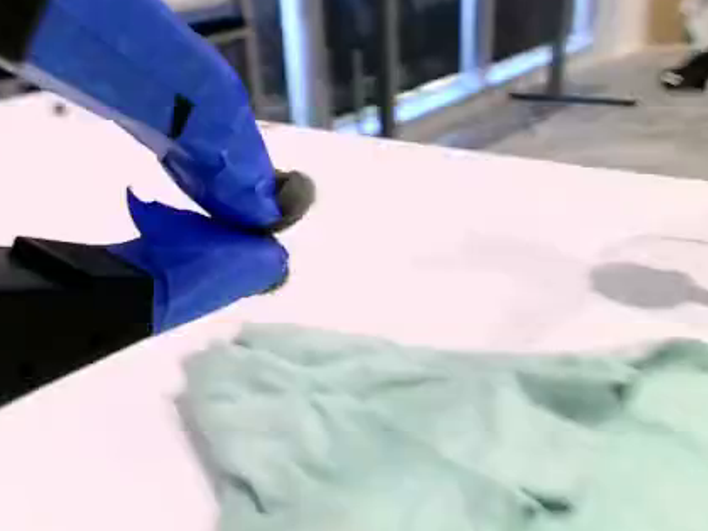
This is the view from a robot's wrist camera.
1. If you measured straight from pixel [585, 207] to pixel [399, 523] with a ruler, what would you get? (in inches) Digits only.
8.7
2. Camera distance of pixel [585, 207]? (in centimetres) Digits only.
35.2
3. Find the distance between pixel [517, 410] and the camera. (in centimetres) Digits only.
21.7
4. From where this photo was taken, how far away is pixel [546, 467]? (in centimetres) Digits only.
19.7
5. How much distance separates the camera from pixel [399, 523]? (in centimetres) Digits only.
18.4
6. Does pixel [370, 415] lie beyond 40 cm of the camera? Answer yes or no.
no
